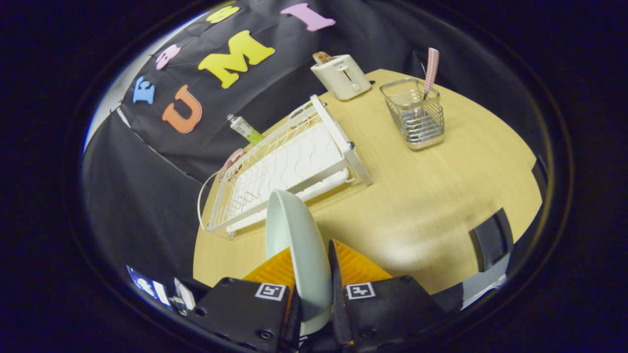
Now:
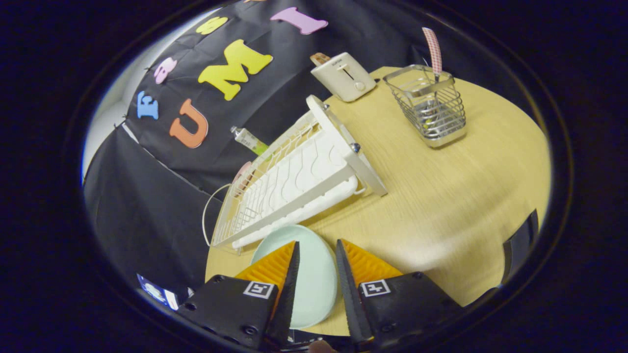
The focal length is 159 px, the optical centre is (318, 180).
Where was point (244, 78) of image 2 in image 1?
[244, 68]
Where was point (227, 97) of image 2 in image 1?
[225, 85]
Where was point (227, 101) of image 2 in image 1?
[224, 89]
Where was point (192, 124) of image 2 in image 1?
[186, 110]
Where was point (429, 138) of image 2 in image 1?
[410, 142]
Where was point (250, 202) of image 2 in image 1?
[245, 187]
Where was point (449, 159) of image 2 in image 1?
[427, 160]
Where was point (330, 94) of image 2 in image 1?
[326, 90]
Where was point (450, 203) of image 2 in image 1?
[423, 195]
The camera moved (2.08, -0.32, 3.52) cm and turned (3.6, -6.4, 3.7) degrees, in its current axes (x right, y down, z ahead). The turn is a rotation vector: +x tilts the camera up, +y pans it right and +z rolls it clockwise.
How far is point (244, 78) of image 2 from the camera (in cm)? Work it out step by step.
Same point in image 1: (244, 68)
Lens distortion: too large to triangulate
Depth: about 56.8 cm
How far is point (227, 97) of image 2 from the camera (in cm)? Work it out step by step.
Same point in image 1: (225, 85)
Lens distortion: too large to triangulate
Depth: about 62.0 cm
